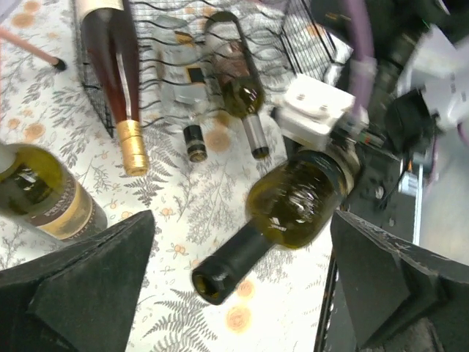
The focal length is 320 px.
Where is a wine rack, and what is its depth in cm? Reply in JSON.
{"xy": [292, 45], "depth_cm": 66.7}
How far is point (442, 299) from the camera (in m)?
0.068
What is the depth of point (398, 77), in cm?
29.0
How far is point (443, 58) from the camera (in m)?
0.723
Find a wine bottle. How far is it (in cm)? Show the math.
Location: (242, 89)
Endpoints: (220, 91), (259, 79)
Size in pixels = √((259 − 220)² + (91 − 79)²) = 41 px
Actual size ≈ 6.7 cm
Distance from the camera = focal length × actual size / size in pixels = 320 × 6.7 / 41 = 52.3 cm
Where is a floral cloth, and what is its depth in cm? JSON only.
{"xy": [265, 319], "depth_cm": 44.9}
